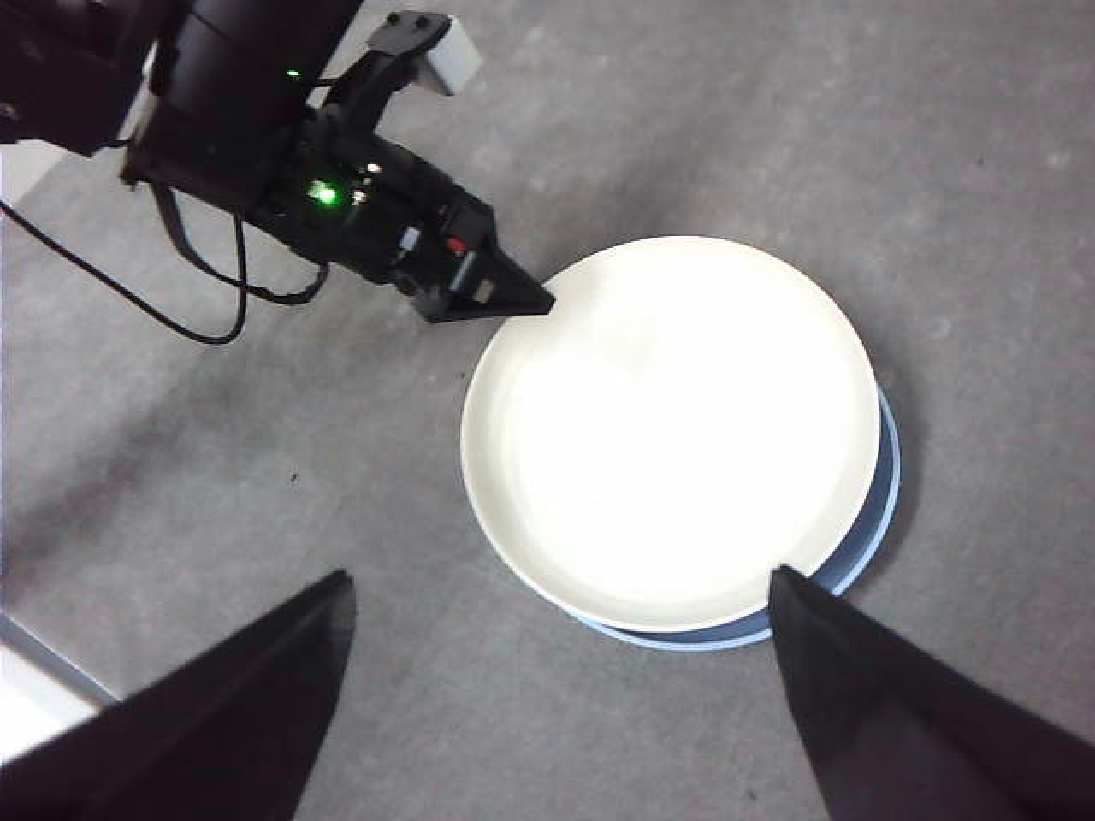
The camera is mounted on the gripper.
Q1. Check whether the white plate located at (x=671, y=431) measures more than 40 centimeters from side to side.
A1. no

